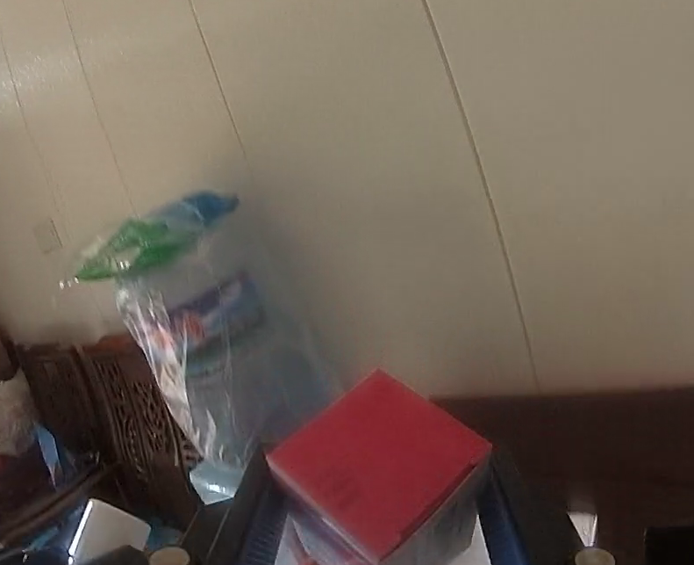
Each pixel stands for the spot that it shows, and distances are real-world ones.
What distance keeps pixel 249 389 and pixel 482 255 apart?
0.387 m

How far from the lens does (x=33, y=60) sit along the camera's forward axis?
1118 mm

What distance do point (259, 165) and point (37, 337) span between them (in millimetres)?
1407

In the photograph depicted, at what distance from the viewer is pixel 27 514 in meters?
1.278

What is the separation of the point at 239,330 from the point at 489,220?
383 mm

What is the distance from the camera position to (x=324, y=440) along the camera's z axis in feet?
0.329

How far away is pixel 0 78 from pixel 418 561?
167.2cm

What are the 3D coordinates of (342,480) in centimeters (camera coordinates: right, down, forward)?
(-0.1, 3.6, 9.4)

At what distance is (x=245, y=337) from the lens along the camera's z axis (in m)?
0.779

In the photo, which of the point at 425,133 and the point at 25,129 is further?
the point at 25,129

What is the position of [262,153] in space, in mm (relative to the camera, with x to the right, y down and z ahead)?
(-137, -208, 852)

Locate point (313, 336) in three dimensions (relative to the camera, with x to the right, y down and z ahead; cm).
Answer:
(-5.5, 8.8, 88.9)

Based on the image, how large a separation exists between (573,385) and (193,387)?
55.6 cm

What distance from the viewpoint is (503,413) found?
69.4 cm

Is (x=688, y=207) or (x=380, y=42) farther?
(x=380, y=42)

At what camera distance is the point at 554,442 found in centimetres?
59.8

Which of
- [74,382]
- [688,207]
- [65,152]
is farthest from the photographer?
[74,382]

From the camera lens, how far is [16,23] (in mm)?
1109

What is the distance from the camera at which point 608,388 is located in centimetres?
68.8

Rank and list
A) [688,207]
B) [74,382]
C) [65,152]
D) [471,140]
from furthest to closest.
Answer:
[74,382] → [65,152] → [471,140] → [688,207]

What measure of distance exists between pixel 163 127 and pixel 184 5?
23.9 centimetres

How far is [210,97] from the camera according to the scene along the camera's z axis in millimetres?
861

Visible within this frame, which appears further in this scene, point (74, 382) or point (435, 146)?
point (74, 382)
